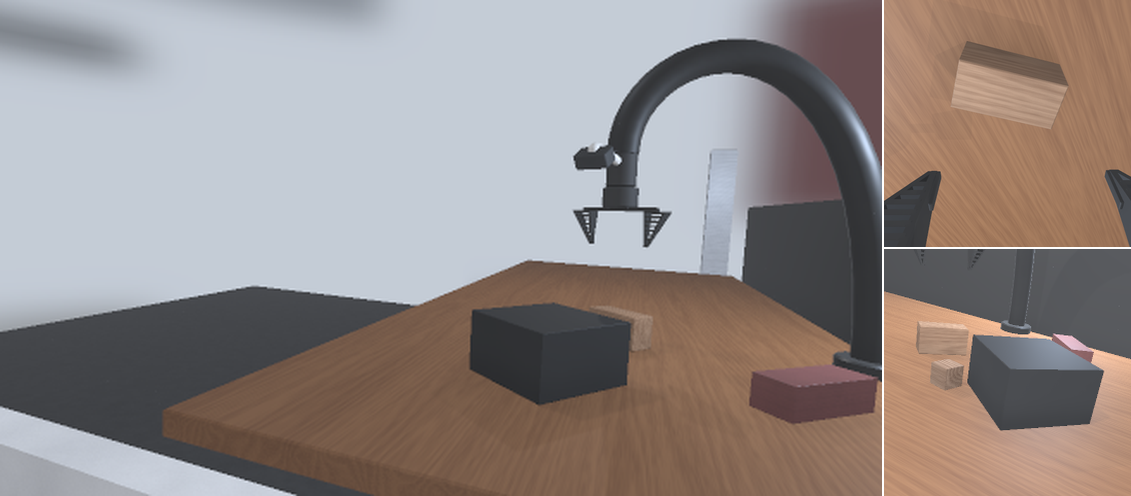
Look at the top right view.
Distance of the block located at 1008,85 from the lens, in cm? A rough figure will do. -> 25 cm.
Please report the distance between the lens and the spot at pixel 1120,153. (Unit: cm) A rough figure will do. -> 36 cm.
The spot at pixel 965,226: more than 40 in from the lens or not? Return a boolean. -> False
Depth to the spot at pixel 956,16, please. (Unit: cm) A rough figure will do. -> 27 cm.
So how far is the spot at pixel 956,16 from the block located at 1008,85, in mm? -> 86 mm.
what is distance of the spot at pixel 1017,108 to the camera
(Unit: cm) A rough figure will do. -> 26 cm.
